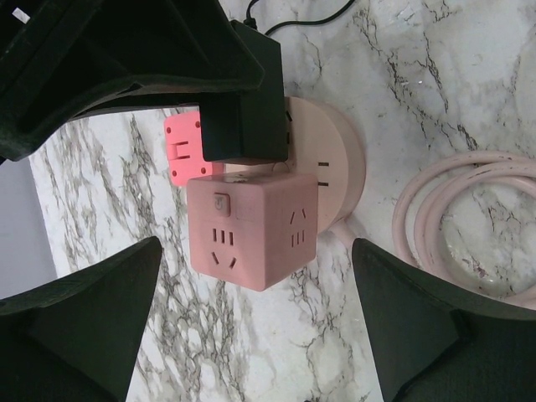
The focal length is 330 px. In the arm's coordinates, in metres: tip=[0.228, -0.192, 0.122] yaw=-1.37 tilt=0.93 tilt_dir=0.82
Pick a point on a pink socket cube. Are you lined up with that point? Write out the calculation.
Pink socket cube: at (254, 221)
Going straight down, the gripper lands at: (333, 219)
Offset right in the image ≈ -0.016 m
Offset up in the image ≈ 0.006 m
Image right, in the arm's axes = (cos(yaw), sin(yaw)) = (cos(-1.37), sin(-1.37)) = (0.199, -0.980)
Image up, in the arm's axes = (-sin(yaw), cos(yaw)) = (0.980, 0.199)
Move = offset right × image right + offset up × image up = -0.016 × (0.199, -0.980) + 0.006 × (0.980, 0.199) = (0.003, 0.017) m
Goal = tip + move = (0.228, -0.192) + (0.003, 0.017) = (0.231, -0.175) m
Distance to move = √(0.003² + 0.017²) = 0.017 m
Lined up (within 0.02 m)? 0.017 < 0.02, so yes
